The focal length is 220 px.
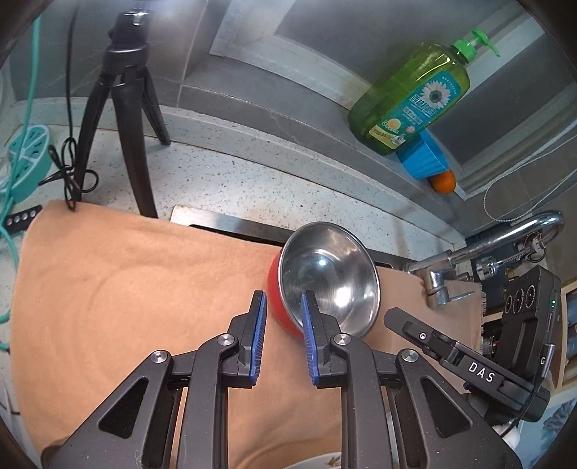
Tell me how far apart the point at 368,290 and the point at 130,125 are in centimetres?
24.7

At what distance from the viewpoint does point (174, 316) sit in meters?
0.16

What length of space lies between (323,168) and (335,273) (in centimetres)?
16.7

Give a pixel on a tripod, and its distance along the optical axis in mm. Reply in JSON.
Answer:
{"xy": [123, 108], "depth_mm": 96}

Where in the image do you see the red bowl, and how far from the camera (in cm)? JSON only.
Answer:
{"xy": [326, 285], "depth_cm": 21.4}

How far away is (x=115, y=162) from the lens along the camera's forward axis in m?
0.20

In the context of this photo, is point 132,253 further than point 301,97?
No

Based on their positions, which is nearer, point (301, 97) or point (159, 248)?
point (159, 248)

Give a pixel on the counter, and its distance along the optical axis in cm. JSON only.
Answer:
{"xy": [252, 180], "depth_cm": 29.0}

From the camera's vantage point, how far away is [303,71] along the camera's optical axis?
0.28m

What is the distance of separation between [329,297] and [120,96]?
0.796ft

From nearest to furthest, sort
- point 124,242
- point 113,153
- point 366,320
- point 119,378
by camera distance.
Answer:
point 119,378 → point 124,242 → point 366,320 → point 113,153

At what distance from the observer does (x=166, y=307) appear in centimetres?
15.8

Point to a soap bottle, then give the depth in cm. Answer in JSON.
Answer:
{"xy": [411, 105], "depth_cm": 21.8}

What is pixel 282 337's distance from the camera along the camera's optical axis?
0.20 metres

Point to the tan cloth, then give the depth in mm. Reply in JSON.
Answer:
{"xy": [126, 289], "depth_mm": 146}

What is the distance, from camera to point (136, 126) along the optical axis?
0.11 m

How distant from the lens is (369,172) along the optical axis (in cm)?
33.2

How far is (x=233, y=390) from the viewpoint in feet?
0.51

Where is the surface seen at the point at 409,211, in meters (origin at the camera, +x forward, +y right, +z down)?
(0.412, 0.263, -0.059)

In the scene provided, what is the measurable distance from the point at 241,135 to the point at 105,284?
22.8 cm

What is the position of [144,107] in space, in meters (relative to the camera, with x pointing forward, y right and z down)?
(0.147, -0.130, -0.122)
